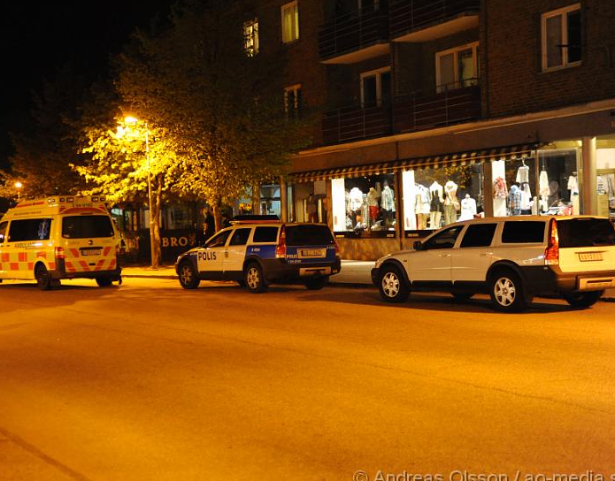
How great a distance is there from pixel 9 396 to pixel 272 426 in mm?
3161

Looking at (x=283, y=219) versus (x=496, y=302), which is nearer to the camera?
(x=496, y=302)

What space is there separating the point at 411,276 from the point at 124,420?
9.53 m

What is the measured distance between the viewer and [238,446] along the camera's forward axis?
6.42 meters

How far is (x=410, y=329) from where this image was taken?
12.5m

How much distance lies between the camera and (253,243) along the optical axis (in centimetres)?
1956

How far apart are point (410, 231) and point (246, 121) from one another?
6.50 meters

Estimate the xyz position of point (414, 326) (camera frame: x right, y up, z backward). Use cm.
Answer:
(165, -133, -1283)

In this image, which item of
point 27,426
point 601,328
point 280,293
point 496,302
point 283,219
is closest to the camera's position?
point 27,426

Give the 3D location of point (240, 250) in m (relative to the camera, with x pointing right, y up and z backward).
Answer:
(-1.61, -0.24, -19.83)

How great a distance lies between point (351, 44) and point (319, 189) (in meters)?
5.72

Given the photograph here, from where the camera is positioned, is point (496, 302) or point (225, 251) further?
point (225, 251)

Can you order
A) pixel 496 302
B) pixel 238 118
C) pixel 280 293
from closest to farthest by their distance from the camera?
pixel 496 302 < pixel 280 293 < pixel 238 118

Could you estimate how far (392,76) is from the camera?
89.6 ft

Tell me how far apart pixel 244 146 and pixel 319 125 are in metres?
5.51

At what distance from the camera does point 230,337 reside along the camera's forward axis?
12.2 meters

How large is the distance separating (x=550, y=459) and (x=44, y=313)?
12.5m

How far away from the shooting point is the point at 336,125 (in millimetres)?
29819

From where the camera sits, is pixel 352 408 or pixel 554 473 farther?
pixel 352 408

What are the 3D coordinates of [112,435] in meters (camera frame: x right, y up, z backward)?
(-1.61, -1.61, -6.83)

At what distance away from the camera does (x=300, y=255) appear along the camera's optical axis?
63.2ft

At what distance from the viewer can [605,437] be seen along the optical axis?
6.35 meters

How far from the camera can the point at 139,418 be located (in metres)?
7.37
